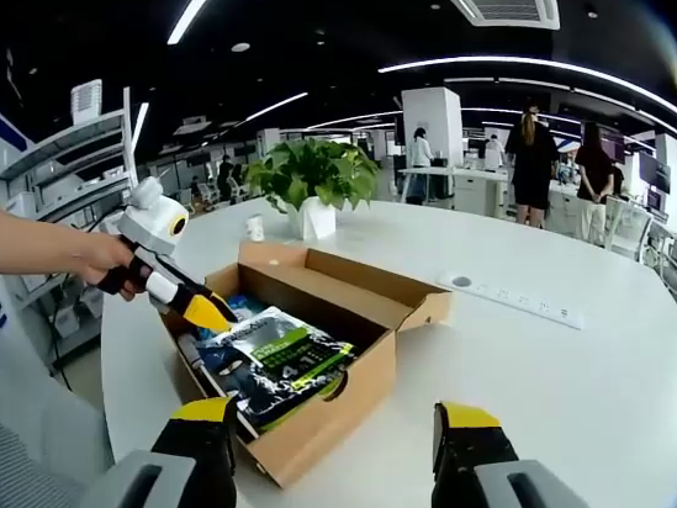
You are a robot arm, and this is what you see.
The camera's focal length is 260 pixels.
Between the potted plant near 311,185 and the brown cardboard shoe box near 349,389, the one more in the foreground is the brown cardboard shoe box.
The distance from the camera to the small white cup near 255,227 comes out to 0.79m.
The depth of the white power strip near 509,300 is 0.38m.
